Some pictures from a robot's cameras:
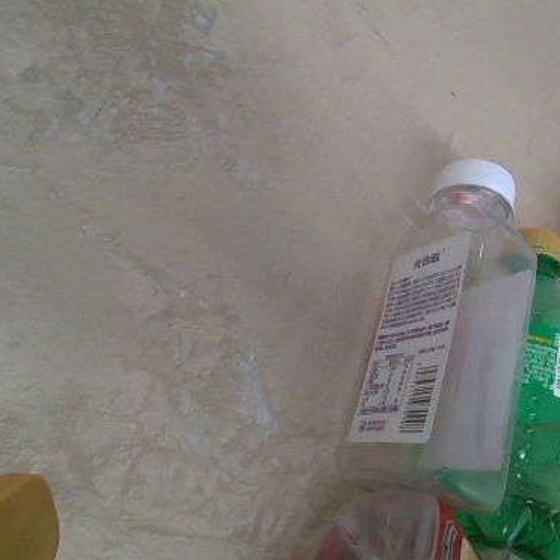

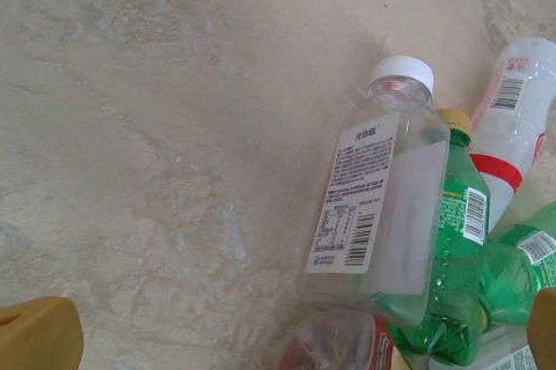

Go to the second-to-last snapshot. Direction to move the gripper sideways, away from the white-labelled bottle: left.
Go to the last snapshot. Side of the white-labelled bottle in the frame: right.
